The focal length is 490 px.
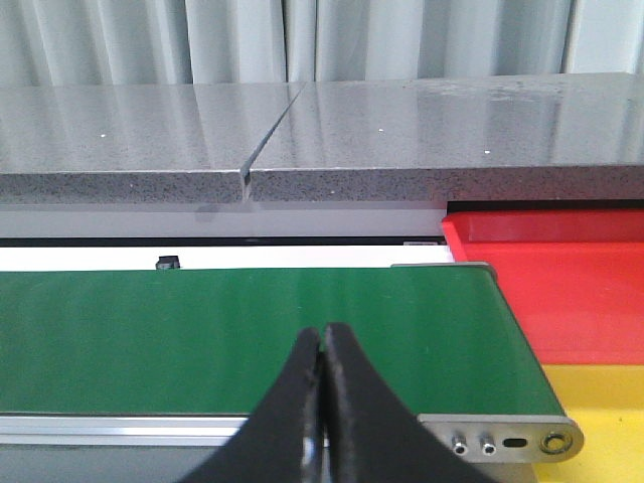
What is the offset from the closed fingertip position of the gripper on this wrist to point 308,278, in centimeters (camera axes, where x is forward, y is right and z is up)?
(25.7, -1.1, -0.5)

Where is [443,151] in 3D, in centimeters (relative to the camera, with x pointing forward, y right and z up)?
(56.6, 14.2, 8.9)

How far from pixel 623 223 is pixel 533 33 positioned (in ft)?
2.221

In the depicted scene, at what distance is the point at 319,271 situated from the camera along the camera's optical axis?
1.252 ft

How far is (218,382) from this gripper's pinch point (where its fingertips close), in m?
0.179

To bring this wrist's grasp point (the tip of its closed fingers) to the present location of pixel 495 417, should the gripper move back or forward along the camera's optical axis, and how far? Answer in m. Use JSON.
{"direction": "forward", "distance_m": 0.130}

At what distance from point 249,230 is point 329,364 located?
0.496m

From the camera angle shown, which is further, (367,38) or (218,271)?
(367,38)

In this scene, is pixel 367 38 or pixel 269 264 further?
pixel 367 38

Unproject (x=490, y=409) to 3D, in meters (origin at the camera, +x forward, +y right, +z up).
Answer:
(0.252, 0.087, -0.091)

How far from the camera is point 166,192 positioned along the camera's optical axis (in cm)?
54.8

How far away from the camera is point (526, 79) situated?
0.997m

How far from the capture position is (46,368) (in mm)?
294

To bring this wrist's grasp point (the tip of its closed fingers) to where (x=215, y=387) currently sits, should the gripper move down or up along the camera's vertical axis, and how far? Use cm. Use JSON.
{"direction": "down", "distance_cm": 5.5}

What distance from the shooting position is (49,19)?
110.9 centimetres

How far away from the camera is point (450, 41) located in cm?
109.5

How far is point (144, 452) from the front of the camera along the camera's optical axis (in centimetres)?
26.5

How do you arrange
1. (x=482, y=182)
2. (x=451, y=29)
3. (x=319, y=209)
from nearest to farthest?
(x=482, y=182) → (x=319, y=209) → (x=451, y=29)

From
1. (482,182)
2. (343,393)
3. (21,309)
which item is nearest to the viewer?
(343,393)

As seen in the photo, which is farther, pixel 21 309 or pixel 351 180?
pixel 351 180

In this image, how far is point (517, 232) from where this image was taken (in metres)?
0.548

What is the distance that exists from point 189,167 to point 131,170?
0.064 meters

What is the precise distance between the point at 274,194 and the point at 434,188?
17.2 centimetres

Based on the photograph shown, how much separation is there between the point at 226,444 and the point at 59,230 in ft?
1.987

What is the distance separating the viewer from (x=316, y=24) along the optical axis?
106.3 centimetres

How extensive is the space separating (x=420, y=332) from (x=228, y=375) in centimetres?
11.9

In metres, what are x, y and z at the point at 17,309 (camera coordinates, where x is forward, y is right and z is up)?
(0.352, -0.212, -0.056)
